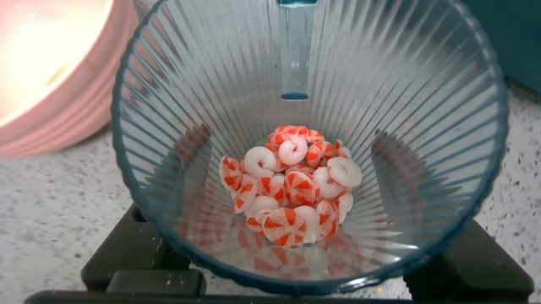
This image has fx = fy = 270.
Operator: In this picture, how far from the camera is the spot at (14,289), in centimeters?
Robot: about 16.4 centimeters
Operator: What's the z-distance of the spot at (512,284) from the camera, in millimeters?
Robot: about 64 millimeters
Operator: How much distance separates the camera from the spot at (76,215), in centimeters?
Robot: about 17.5 centimeters
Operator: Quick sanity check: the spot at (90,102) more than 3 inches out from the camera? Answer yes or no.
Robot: yes
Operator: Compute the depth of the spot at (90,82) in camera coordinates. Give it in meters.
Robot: about 0.131 meters
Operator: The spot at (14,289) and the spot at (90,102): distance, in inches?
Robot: about 5.0 inches
